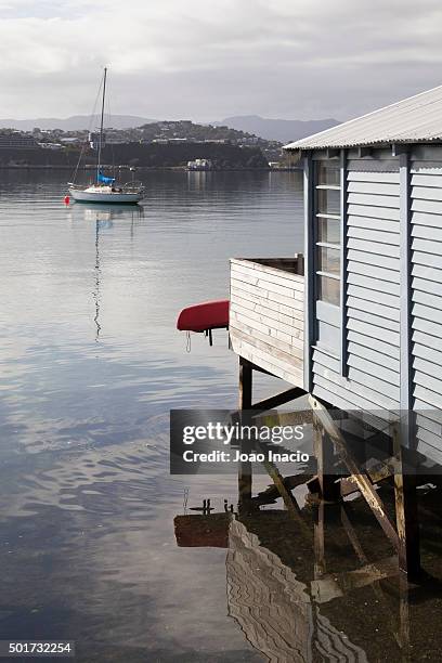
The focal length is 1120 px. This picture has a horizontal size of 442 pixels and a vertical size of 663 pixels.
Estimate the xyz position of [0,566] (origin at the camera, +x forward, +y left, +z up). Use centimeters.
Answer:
(1396, 275, -293)

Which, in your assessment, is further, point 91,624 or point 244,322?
point 244,322

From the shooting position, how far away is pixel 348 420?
16000mm

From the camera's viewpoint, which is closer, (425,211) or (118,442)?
(425,211)

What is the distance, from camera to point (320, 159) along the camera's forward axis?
14.3 metres

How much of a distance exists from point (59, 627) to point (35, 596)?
924 mm

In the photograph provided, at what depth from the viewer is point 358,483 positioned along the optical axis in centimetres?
1413

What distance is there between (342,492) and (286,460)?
3.36 m

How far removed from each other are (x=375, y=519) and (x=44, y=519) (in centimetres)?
464

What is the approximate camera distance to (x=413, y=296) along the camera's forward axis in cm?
1211

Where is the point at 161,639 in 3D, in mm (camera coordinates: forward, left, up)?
(11938, 630, -3290)

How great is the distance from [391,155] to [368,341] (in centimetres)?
225

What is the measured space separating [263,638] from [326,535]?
10.4 feet

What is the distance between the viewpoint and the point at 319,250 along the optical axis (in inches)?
577

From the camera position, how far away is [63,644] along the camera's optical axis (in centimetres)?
1191

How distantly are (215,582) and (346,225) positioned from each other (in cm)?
463

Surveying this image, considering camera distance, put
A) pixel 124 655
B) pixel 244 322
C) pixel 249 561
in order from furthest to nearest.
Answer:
pixel 244 322, pixel 249 561, pixel 124 655

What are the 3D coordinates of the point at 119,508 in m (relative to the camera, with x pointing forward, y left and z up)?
(16.22, 1.47, -2.57)

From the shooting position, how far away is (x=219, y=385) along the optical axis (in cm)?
2375

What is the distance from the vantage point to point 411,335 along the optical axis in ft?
39.9

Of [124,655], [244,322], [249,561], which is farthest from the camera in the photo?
[244,322]

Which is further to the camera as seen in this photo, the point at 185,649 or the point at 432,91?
the point at 432,91

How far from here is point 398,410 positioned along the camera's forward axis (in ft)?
41.1
